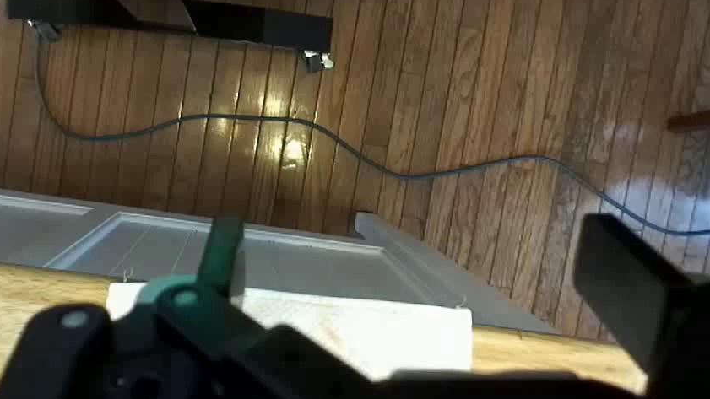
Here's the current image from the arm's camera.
Is the point at (694, 81) less than 1.1 meters out from the lens?
(A) Yes
(B) No
Answer: B
The white placemat at pixel (403, 335) — depth?
(A) 0.24 meters
(B) 0.47 meters
Answer: B
For this image, determine the depth of the point at (601, 56).
(A) 1.49 meters
(B) 0.84 meters
Answer: A
